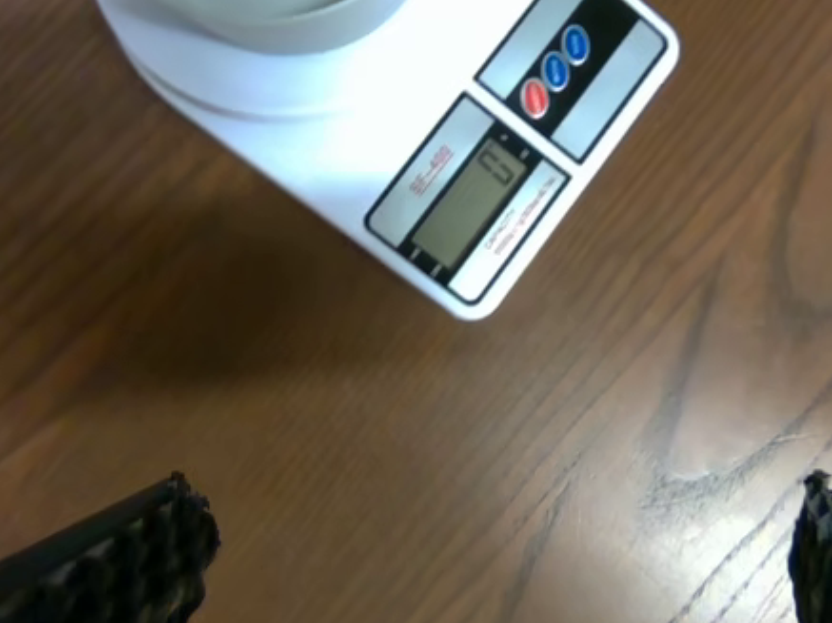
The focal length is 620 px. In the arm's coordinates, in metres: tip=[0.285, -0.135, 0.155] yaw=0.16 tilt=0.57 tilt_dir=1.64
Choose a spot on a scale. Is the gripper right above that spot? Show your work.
Scale: at (436, 132)
Going straight down, the gripper lands at: (483, 430)
Gap right in the image ≈ -0.021 m
Gap up in the image ≈ 0.117 m
Image right, in the arm's axes = (cos(yaw), sin(yaw)) = (cos(0.16), sin(0.16)) = (0.987, 0.159)
Image up, in the arm's axes = (-sin(yaw), cos(yaw)) = (-0.159, 0.987)
Move = gap right × image right + gap up × image up = -0.021 × (0.987, 0.159) + 0.117 × (-0.159, 0.987) = (-0.039, 0.112) m
Target = tip + move = (0.285, -0.135) + (-0.039, 0.112) = (0.246, -0.023) m
Distance to move = √((-0.039)² + 0.112²) = 0.119 m
Lined up (within 0.02 m)? 0.119 ≥ 0.02, so no
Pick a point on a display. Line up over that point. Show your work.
Display: at (492, 174)
Going straight down, the gripper lands at: (483, 430)
Gap right in the image ≈ 0.001 m
Gap up in the image ≈ 0.102 m
Image right, in the arm's axes = (cos(yaw), sin(yaw)) = (cos(0.16), sin(0.16)) = (0.987, 0.159)
Image up, in the arm's axes = (-sin(yaw), cos(yaw)) = (-0.159, 0.987)
Move = gap right × image right + gap up × image up = 0.001 × (0.987, 0.159) + 0.102 × (-0.159, 0.987) = (-0.015, 0.101) m
Target = tip + move = (0.285, -0.135) + (-0.015, 0.101) = (0.270, -0.034) m
Distance to move = √((-0.015)² + 0.101²) = 0.102 m
Already lined up (within 0.02 m)? 0.102 ≥ 0.02, so no
